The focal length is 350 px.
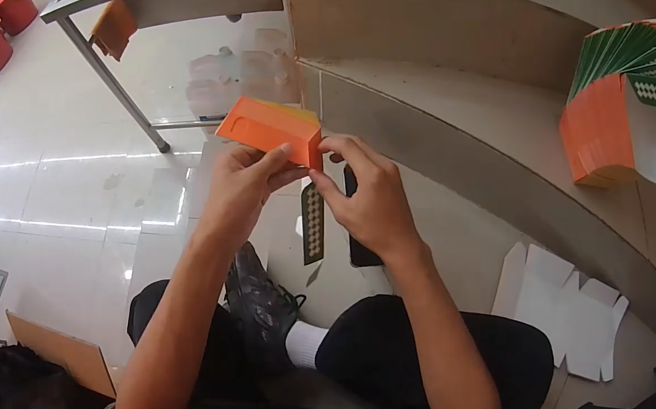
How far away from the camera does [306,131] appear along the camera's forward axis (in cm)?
35.1

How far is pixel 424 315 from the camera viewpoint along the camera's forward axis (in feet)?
1.015

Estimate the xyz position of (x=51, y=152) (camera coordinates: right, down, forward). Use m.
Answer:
(-1.412, -0.301, 1.367)

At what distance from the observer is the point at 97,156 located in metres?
1.326

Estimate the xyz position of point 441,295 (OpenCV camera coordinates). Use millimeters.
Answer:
(110, 84, 311)

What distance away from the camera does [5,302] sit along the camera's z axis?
0.967 m

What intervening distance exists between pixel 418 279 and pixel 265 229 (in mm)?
426

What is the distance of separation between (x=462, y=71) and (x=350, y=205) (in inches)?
12.58

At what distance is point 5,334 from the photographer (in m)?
0.952

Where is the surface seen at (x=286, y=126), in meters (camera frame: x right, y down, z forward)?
(-0.041, -0.079, 0.344)

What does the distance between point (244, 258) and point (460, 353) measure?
0.403m

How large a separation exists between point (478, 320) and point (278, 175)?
37.8cm

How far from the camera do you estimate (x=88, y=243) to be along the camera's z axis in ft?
3.861

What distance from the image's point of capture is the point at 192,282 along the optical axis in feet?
0.967

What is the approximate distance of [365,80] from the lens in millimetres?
460

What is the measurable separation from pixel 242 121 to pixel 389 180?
15.5 centimetres

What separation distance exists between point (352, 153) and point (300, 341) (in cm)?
33.2

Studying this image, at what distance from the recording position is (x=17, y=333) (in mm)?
466
